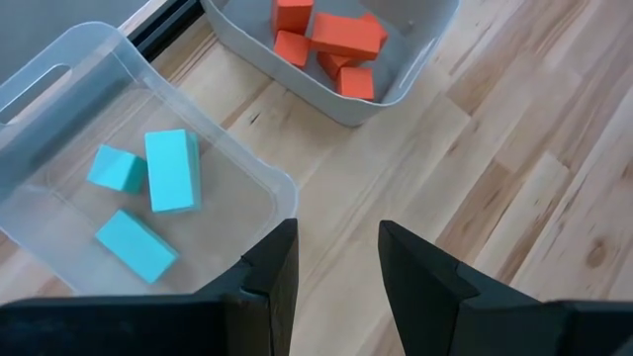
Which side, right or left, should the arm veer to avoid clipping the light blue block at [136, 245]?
Right
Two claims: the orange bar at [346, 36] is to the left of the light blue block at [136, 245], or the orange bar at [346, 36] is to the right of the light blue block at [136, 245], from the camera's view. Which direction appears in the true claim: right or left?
Right
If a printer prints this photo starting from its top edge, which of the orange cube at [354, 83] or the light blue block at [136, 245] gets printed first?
The orange cube
